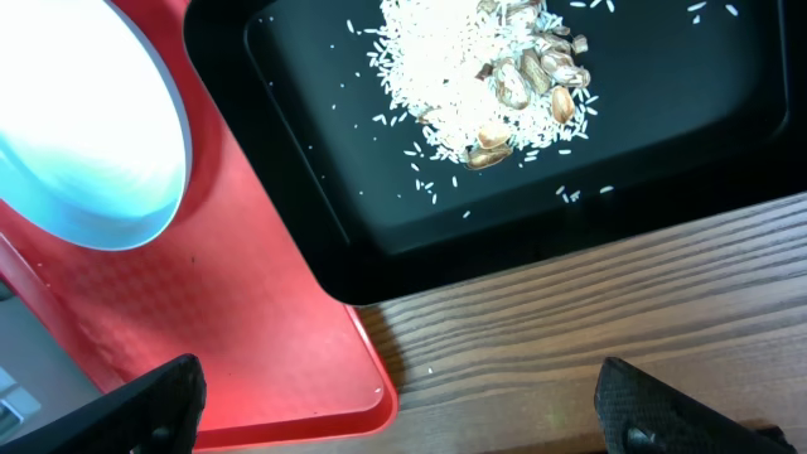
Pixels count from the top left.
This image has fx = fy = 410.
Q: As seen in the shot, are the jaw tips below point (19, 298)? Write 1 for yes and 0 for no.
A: 1
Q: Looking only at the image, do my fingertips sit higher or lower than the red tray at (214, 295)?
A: lower
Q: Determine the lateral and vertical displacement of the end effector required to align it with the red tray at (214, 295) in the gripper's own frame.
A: 14.9 cm left, 11.5 cm down
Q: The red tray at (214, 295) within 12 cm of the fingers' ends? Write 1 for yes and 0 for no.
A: 0
